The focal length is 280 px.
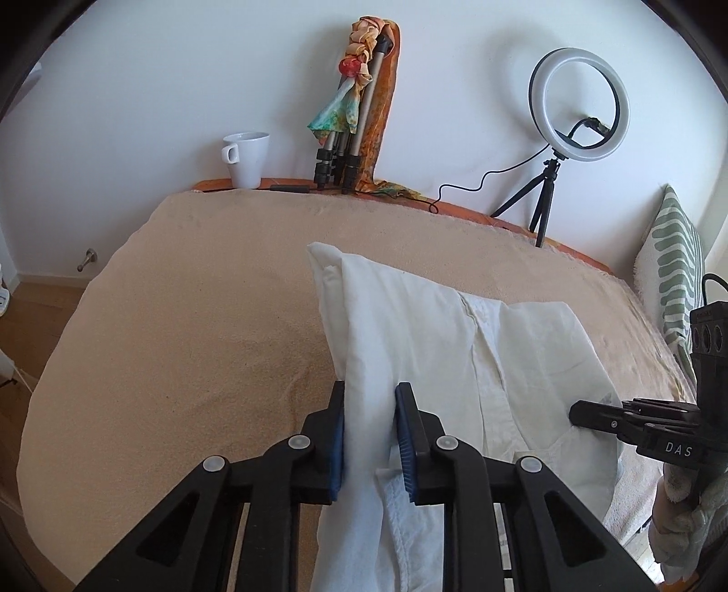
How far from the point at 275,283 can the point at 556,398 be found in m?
0.27

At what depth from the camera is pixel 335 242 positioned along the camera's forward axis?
1.114 ft

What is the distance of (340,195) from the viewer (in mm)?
458

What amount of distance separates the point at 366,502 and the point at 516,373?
0.494 feet

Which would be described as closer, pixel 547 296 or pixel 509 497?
pixel 509 497

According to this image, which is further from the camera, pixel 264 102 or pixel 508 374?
pixel 264 102

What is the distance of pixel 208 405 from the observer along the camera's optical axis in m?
0.17

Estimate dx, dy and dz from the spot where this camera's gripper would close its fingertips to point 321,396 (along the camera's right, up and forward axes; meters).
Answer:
(-0.034, -0.026, 0.071)

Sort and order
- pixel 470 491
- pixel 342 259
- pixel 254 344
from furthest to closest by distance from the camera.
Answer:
pixel 254 344
pixel 342 259
pixel 470 491

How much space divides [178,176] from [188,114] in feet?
0.46

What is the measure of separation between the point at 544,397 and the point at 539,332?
0.06 meters

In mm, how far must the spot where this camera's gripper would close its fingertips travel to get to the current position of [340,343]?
25

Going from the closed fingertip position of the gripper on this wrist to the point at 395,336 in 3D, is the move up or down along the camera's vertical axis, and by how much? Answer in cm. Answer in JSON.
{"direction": "up", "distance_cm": 2.3}

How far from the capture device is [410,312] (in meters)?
0.18

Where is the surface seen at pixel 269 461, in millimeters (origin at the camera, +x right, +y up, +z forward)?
(-29, -43, 71)

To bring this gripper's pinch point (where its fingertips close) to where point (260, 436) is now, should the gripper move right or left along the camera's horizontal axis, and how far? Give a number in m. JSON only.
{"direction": "left", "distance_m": 0.073}

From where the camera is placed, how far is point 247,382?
0.20m

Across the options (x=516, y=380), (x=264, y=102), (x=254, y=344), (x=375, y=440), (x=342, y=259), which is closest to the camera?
(x=375, y=440)

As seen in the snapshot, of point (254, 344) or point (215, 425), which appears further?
point (254, 344)

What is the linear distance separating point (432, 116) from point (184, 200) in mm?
459

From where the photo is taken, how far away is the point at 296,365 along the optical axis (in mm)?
215

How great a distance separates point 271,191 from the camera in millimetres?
410

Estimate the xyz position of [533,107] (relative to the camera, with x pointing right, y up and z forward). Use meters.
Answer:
(0.301, 0.376, 0.331)

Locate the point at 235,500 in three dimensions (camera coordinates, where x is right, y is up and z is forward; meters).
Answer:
(-0.037, -0.053, 0.061)

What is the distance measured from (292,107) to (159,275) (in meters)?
0.37

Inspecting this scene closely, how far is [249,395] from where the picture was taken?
18.9 cm

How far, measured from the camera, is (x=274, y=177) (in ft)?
1.58
